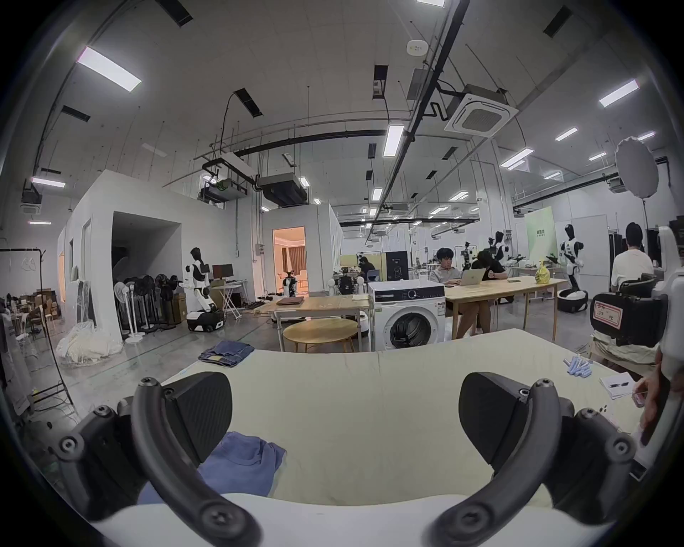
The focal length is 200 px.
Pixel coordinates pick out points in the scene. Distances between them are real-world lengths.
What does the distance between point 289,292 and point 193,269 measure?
183.3 centimetres

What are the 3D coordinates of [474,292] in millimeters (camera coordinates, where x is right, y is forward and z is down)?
(1180, 1561, 161)

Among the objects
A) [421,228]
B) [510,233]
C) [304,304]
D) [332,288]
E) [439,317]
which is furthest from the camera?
[421,228]

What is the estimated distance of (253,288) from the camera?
227.99 inches

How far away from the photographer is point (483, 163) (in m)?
5.051

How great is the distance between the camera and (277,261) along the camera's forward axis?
6.547 m

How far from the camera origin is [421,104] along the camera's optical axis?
242.0cm

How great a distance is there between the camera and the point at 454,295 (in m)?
1.547

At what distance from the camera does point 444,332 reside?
1493 millimetres

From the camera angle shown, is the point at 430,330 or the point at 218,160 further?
the point at 218,160

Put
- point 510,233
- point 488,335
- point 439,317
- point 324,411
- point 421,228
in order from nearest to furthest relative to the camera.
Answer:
1. point 324,411
2. point 488,335
3. point 439,317
4. point 510,233
5. point 421,228

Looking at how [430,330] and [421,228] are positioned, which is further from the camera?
[421,228]

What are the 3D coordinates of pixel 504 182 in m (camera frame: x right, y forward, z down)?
(5.436, 4.912, -3.072)

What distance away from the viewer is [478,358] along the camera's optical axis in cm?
79.0

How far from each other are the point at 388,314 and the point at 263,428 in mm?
1201

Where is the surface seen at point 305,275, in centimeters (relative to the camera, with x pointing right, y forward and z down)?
(-122.2, 660.7, 5.6)

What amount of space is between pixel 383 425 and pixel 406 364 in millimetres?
423

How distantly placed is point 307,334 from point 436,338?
3.748ft

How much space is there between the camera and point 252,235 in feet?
19.079

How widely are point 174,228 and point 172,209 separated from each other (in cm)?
50.2

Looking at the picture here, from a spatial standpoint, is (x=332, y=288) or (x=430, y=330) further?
(x=332, y=288)

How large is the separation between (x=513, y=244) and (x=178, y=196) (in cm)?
947.1

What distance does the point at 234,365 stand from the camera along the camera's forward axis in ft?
2.886
